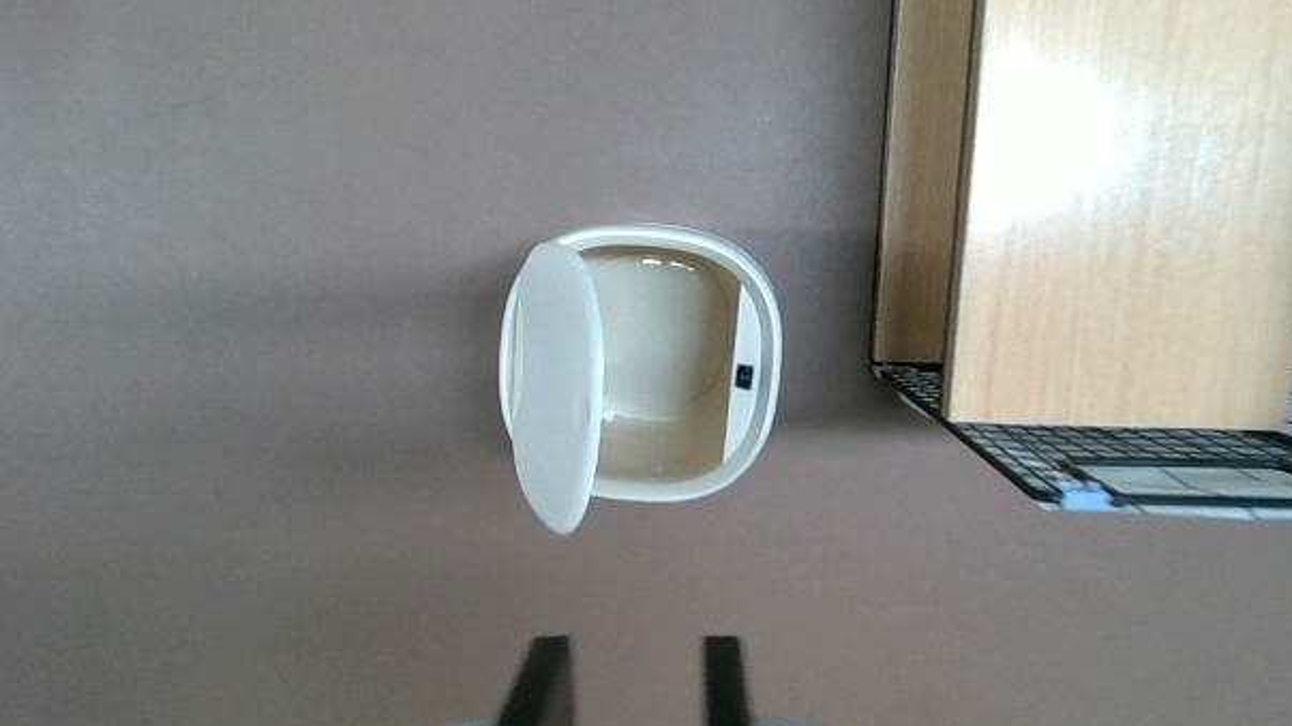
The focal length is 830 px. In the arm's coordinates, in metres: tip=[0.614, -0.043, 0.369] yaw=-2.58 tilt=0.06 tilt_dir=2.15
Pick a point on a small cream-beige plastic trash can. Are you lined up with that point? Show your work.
Small cream-beige plastic trash can: at (643, 371)
Spot straight below the gripper: (680, 354)
Offset right in the image ≈ -0.024 m
Offset up in the image ≈ -0.011 m
Image right, in the arm's axes = (cos(yaw), sin(yaw)) = (cos(-2.58), sin(-2.58)) = (-0.846, -0.533)
Image up, in the arm's axes = (-sin(yaw), cos(yaw)) = (0.533, -0.846)
Move = offset right × image right + offset up × image up = -0.024 × (-0.846, -0.533) + (-0.011) × (0.533, -0.846) = (0.014, 0.022) m
Target = tip + move = (0.614, -0.043) + (0.014, 0.022) = (0.628, -0.021) m
Length of the move = √(0.014² + 0.022²) = 0.026 m
Lined up (within 0.02 m)? 0.026 ≥ 0.02, so no
